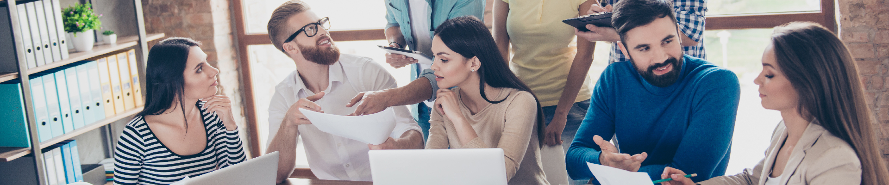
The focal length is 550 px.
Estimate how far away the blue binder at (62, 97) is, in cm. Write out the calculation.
Endpoints: (58, 69), (69, 132)
Physical size: about 27.9 cm
Size in pixels = sqrt((69 - 58)^2 + (132 - 69)^2) = 64 px
Distance = focal length * physical size / size in pixels = 550 * 27.9 / 64 = 239.8 cm
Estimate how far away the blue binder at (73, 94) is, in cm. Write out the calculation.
Endpoints: (70, 67), (79, 127)
Physical size: about 27.5 cm
Size in pixels = sqrt((79 - 70)^2 + (127 - 67)^2) = 61 px
Distance = focal length * physical size / size in pixels = 550 * 27.5 / 61 = 248.0 cm
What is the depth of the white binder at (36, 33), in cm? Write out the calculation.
Endpoints: (30, 1), (42, 65)
Physical size: about 26.6 cm
Size in pixels = sqrt((42 - 30)^2 + (65 - 1)^2) = 65 px
Distance = focal length * physical size / size in pixels = 550 * 26.6 / 65 = 225.1 cm
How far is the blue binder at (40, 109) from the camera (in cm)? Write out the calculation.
Endpoints: (35, 77), (46, 140)
Physical size: about 26.6 cm
Size in pixels = sqrt((46 - 35)^2 + (140 - 77)^2) = 64 px
Distance = focal length * physical size / size in pixels = 550 * 26.6 / 64 = 228.6 cm
